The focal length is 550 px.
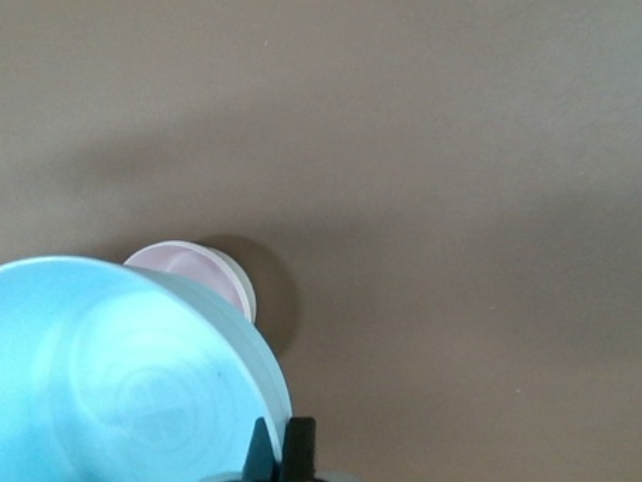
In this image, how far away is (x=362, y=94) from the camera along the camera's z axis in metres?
0.419

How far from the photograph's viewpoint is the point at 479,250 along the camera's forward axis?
0.415 meters

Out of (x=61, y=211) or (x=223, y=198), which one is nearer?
(x=223, y=198)

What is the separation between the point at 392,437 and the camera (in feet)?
1.486

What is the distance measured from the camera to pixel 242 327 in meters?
0.160

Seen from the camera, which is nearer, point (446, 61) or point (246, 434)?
point (246, 434)

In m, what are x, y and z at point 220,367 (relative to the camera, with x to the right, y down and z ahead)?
(-0.033, 0.042, 0.180)

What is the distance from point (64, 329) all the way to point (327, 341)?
0.968ft

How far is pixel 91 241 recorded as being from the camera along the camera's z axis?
0.496 metres

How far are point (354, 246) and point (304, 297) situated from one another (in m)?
0.060

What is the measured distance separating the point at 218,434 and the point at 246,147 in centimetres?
30.1

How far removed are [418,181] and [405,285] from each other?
0.082 m

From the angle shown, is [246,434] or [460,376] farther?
[460,376]

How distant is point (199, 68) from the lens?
0.448m

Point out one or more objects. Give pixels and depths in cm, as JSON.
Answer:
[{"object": "blue bowl", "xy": [77, 401], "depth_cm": 18.5}, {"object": "pink bowl", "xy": [188, 263], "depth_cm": 40.5}]

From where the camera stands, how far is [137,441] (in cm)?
18.6

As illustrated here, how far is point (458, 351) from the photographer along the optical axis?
43.0 cm

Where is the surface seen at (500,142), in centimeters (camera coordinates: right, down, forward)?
(13.1, -7.1, 40.0)
